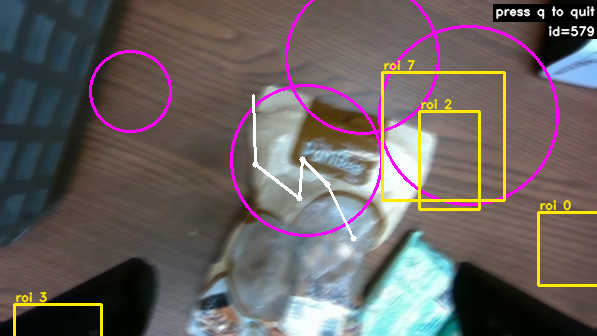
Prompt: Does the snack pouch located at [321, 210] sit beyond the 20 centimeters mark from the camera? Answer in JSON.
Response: {"estimate": true}

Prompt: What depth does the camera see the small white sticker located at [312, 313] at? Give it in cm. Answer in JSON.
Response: {"estimate_cm": 24.8}

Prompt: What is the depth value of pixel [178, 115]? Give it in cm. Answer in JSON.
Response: {"estimate_cm": 26.7}

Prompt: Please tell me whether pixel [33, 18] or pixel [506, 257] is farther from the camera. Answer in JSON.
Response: {"estimate": "pixel [506, 257]"}

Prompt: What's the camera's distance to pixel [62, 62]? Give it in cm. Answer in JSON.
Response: {"estimate_cm": 18.9}

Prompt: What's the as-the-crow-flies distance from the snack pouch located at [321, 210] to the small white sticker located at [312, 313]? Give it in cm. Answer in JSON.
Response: {"estimate_cm": 8.5}

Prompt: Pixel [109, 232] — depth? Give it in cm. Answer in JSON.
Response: {"estimate_cm": 26.8}

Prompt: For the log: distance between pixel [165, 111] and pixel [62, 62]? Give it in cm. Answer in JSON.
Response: {"estimate_cm": 8.5}

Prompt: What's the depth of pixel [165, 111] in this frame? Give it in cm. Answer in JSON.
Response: {"estimate_cm": 26.6}

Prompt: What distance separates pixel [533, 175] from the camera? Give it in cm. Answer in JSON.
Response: {"estimate_cm": 29.8}

